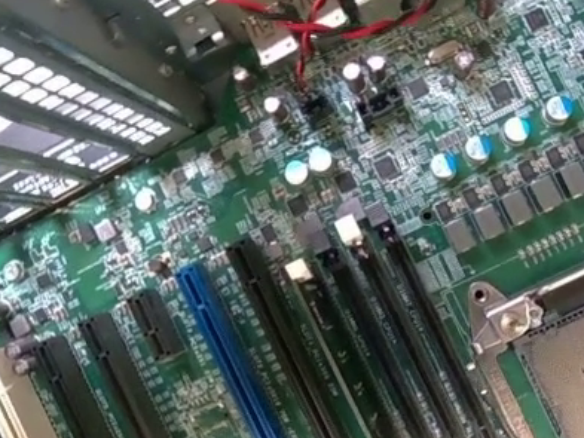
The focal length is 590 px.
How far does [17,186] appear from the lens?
200 mm

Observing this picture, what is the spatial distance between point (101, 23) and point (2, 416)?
0.465ft

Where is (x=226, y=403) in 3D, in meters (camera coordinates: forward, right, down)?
(0.213, -0.024, 0.067)

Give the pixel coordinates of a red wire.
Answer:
(303, 24)

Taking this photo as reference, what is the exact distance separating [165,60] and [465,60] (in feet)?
0.318

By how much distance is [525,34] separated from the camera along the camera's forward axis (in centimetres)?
19.5

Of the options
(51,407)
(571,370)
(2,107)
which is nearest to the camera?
(2,107)

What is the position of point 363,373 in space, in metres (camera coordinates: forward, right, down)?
(0.198, 0.025, 0.054)

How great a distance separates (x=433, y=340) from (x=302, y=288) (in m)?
0.049

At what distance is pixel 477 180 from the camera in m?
0.196

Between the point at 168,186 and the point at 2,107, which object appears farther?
the point at 168,186

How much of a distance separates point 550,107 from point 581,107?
0.015m

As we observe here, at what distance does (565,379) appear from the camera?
0.184 metres

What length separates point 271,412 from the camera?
0.205 metres

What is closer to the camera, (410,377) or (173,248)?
(410,377)

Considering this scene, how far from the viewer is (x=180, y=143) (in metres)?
0.222

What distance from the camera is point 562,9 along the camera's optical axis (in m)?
0.193

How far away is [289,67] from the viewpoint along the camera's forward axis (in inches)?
8.32
